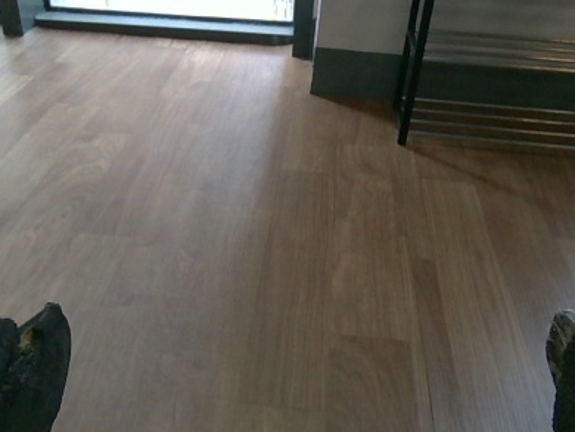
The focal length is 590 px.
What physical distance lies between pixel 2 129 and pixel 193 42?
2.079 feet

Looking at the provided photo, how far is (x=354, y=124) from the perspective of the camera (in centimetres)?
124.9

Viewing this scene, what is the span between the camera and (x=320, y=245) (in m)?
0.918

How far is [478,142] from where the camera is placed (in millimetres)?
1199

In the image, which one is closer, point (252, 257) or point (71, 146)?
point (252, 257)

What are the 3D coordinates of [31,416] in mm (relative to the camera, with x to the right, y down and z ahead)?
(-37, 29, 83)

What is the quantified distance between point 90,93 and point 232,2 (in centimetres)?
53.3

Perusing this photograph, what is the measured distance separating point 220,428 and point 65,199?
529 mm

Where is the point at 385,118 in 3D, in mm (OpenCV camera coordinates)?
(209, -210, 1276)

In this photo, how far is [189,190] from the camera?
1028 mm

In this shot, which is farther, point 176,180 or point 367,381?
point 176,180

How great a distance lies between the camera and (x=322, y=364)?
28.84 inches

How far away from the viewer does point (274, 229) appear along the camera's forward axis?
949mm

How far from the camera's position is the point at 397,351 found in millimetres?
755

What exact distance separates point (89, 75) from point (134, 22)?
0.976 ft

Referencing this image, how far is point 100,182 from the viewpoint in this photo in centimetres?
104.5

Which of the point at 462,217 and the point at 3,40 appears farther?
the point at 3,40

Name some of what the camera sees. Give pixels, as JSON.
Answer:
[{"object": "shoe rack", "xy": [546, 53]}]
